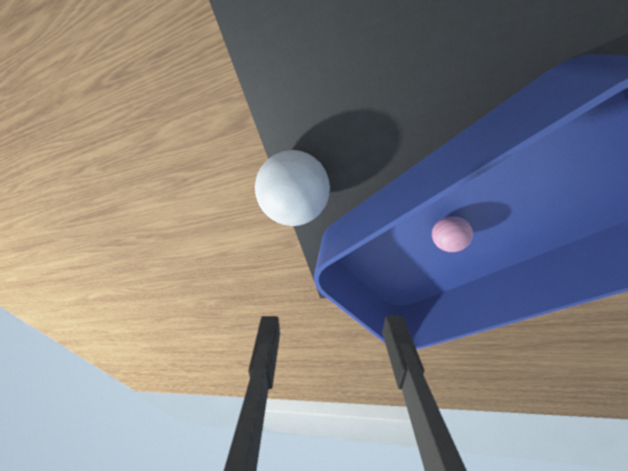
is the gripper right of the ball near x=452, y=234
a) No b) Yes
a) No
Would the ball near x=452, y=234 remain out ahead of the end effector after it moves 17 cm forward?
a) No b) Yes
a) No
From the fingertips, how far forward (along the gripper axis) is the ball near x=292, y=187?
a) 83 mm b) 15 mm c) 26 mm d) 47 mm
a) 83 mm
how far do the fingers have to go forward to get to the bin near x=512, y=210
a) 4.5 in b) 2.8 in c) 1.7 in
a) 4.5 in
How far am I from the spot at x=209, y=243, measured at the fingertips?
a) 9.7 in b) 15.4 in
a) 9.7 in
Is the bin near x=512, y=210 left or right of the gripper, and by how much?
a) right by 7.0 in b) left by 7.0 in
a) right by 7.0 in
